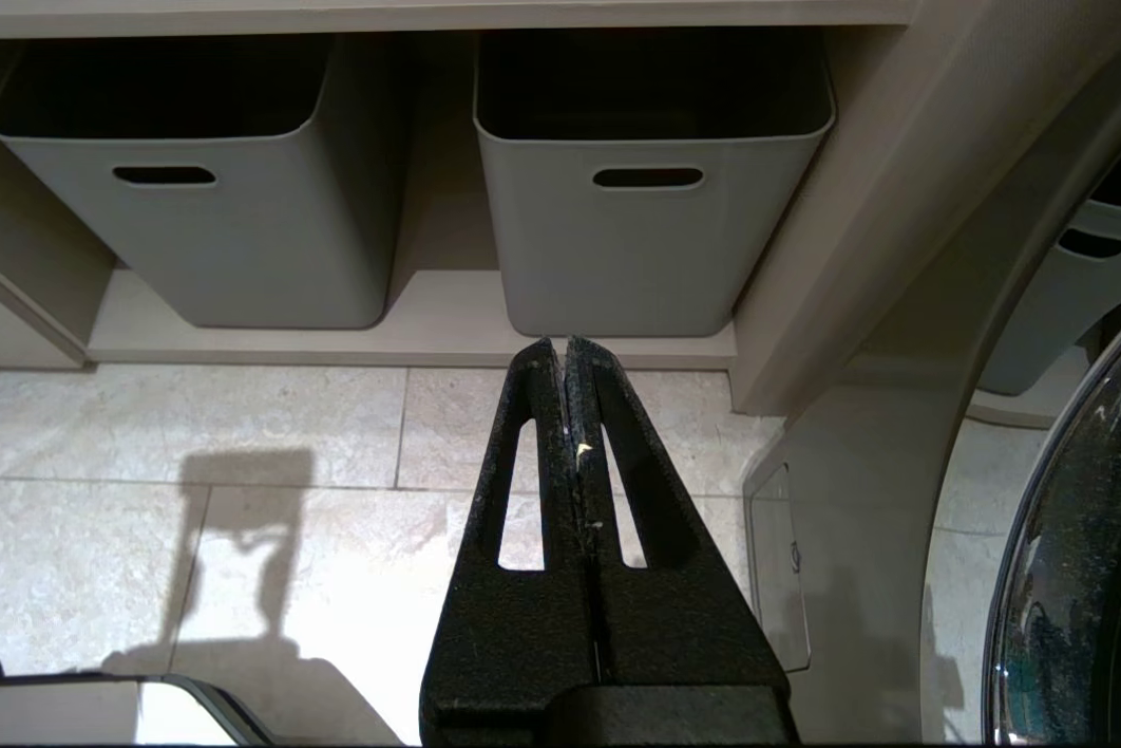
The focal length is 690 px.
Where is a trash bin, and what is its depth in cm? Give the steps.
Position in the image: (616, 197)
Opposite edges: (487, 182), (796, 182)
Span in the image = 796 - 487 = 309 px
Actual span ≈ 22.5 cm
Distance = focal length × actual span / span in the image = 690 × 22.5 / 309 = 50.2 cm
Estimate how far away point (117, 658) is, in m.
0.645
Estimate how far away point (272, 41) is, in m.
0.724
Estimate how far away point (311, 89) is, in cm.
76.2
